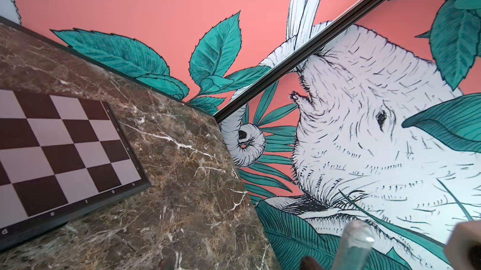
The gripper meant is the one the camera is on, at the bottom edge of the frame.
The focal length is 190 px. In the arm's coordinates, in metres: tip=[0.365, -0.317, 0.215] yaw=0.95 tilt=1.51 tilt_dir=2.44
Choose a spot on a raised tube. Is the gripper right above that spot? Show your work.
Raised tube: at (351, 256)
Spot straight below the gripper: below the image
Error right in the image ≈ 0.027 m
Error up in the image ≈ -0.002 m
Image right, in the arm's axes = (cos(yaw), sin(yaw)) = (cos(0.95), sin(0.95)) = (0.582, 0.813)
Image up, in the arm's axes = (-sin(yaw), cos(yaw)) = (-0.813, 0.582)
Move = error right * image right + error up * image up = 0.027 * (0.582, 0.813) + (-0.002) * (-0.813, 0.582) = (0.017, 0.021) m
New position = tip + move = (0.365, -0.317) + (0.017, 0.021) = (0.382, -0.296) m
Distance to move = sqrt(0.017^2 + 0.021^2) = 0.027 m
Lined up (within 0.02 m)? 0.027 >= 0.02, so no
